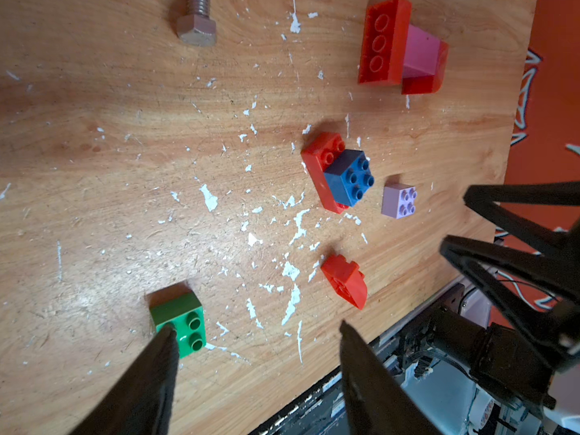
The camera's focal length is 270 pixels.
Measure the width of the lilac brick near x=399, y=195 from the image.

Somewhere near 4cm.

